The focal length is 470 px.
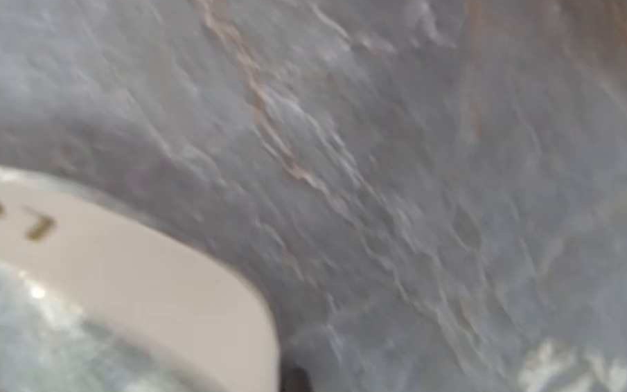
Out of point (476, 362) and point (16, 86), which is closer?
point (16, 86)

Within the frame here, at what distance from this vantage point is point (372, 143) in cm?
9.2

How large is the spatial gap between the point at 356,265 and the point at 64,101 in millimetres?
63

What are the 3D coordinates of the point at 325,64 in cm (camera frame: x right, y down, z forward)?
(0.2, -2.3, 8.6)

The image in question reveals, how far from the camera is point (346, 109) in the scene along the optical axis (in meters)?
0.09

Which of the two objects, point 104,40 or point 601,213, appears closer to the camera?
point 104,40

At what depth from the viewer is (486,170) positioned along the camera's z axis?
0.10m

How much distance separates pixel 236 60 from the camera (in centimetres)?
8.2

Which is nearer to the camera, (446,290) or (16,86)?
(16,86)

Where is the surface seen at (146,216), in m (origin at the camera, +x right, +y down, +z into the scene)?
(-0.032, 0.003, 0.087)

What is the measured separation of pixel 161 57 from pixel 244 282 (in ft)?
0.14

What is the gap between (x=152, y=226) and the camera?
3.45 inches

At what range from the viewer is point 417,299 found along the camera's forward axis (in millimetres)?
104

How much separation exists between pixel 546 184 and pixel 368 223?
38mm

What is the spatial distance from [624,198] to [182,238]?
0.305ft

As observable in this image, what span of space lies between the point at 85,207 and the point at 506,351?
9.4cm

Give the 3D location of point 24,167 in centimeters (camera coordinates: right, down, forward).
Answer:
(-5.2, -0.5, 7.9)

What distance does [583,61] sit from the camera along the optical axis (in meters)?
0.10

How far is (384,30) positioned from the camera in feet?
0.28

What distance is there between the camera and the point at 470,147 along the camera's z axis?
9.6cm
